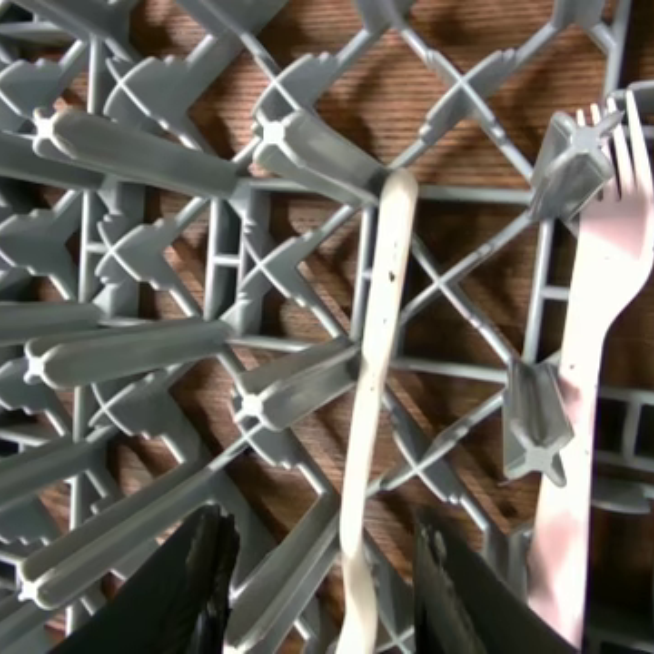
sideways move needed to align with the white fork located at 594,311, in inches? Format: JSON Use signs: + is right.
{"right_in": 2.7}

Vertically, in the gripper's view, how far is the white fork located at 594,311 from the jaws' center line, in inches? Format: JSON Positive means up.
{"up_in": 0.5}

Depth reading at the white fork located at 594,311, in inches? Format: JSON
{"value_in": 5.7}

